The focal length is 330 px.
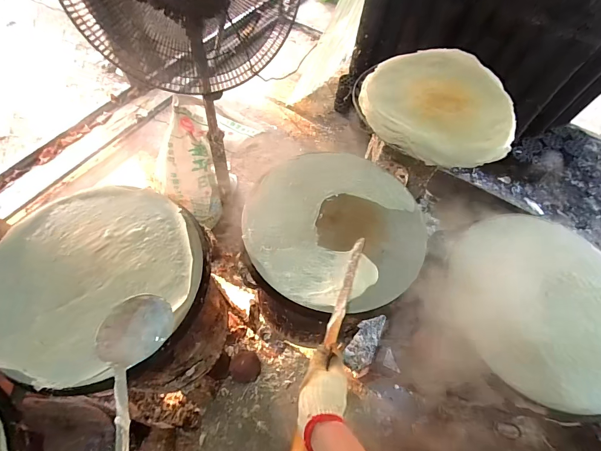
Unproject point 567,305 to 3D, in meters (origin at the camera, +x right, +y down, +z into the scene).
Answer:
(0.541, 0.162, 0.678)

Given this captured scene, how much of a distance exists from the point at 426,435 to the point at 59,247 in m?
1.38

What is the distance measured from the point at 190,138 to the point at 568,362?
1.20m

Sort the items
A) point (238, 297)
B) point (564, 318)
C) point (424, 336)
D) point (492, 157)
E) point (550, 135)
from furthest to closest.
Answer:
1. point (550, 135)
2. point (238, 297)
3. point (424, 336)
4. point (492, 157)
5. point (564, 318)

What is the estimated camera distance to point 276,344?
4.554ft

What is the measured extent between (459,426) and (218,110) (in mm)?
1452

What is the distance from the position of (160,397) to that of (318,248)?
1.02 m

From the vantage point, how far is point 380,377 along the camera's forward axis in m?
1.35

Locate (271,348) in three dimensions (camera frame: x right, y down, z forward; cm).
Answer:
(-12.0, 50.5, 138.0)

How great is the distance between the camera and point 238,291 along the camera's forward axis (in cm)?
150.4

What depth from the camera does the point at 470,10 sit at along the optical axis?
1370mm

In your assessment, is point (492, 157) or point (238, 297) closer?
point (492, 157)

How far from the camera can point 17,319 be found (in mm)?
584

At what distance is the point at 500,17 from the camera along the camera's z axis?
1.31 metres

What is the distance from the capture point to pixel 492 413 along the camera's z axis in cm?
101.5

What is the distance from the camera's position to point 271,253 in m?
0.67

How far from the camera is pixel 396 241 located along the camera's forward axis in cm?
71.2

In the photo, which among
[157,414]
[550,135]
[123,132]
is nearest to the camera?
[157,414]

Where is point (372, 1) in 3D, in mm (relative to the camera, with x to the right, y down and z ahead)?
(323, -1008, 1506)

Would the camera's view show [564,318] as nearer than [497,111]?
Yes

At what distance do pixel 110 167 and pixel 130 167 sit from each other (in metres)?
0.15

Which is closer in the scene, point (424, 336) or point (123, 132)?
point (424, 336)

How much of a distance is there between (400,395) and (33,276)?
1.27 metres
